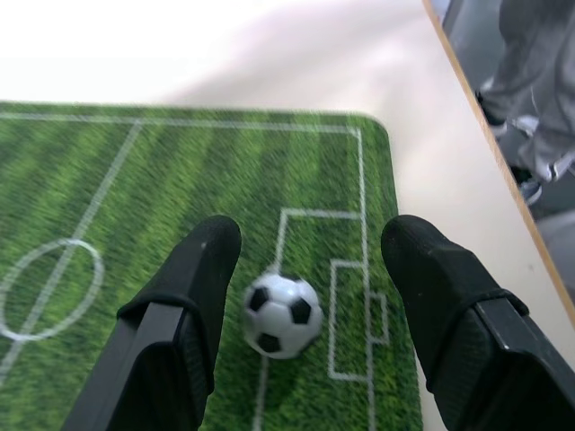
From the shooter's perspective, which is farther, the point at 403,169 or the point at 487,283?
the point at 403,169

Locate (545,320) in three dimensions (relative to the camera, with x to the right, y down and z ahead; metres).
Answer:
(0.079, 0.032, 0.106)

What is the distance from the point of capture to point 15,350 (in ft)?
0.38

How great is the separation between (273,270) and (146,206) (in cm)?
6.4

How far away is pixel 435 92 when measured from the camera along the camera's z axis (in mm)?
184

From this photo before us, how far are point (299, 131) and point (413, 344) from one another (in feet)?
0.36

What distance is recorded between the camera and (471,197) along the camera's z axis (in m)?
0.14

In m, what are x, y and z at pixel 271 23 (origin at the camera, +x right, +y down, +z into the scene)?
(-0.011, -0.136, 0.247)

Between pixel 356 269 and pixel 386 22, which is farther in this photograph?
pixel 386 22

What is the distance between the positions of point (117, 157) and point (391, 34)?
7.15 inches

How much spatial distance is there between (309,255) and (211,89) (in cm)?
12.5

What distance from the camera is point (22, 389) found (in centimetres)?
10.8

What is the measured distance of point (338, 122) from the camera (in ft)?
0.56

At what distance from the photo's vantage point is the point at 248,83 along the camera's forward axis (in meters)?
0.20

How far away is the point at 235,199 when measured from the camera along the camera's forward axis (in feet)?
0.48

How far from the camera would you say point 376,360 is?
0.10 metres

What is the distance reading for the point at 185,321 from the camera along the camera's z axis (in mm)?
63

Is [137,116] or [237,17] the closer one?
[137,116]

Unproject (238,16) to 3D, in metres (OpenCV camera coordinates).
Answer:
(-0.036, -0.148, 0.258)

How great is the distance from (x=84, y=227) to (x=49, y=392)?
0.06m

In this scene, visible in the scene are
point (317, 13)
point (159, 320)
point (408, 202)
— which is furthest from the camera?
point (317, 13)

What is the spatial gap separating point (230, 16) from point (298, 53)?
7.8 cm

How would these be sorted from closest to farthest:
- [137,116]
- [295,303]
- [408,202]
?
[295,303] < [408,202] < [137,116]
